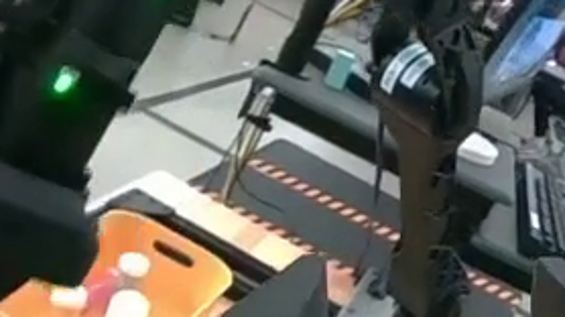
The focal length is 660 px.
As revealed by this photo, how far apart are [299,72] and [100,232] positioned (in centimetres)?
53.3

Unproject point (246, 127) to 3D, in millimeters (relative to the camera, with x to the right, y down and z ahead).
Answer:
(-61, -59, 1260)

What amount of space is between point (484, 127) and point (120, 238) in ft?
2.562

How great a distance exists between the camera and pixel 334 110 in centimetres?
103.5

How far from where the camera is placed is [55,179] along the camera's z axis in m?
0.287

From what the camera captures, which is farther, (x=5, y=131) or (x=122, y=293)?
(x=122, y=293)

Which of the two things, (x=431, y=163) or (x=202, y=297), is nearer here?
(x=431, y=163)

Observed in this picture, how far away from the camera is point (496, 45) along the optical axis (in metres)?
0.894

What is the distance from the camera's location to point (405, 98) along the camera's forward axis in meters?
0.482

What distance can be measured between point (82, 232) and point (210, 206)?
2.141 feet

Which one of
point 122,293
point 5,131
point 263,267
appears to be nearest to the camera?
point 5,131

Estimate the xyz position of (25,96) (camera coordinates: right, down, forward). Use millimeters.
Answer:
(-100, -24, 277)

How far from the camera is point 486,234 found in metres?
0.986

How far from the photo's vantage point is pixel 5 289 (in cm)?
29.2

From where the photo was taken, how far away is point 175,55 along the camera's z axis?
4014 mm

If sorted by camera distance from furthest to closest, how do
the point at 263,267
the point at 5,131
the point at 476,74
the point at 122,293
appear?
the point at 263,267 → the point at 122,293 → the point at 476,74 → the point at 5,131

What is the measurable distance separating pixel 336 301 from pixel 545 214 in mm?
488

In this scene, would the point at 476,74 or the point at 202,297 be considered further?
the point at 202,297

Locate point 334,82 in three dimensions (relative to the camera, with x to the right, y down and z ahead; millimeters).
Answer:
(93, -131, 1135)

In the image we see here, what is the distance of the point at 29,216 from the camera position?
0.248 m

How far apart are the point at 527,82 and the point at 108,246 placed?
0.980 m

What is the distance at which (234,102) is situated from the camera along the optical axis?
3.721 metres

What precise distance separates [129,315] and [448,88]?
33.3 centimetres
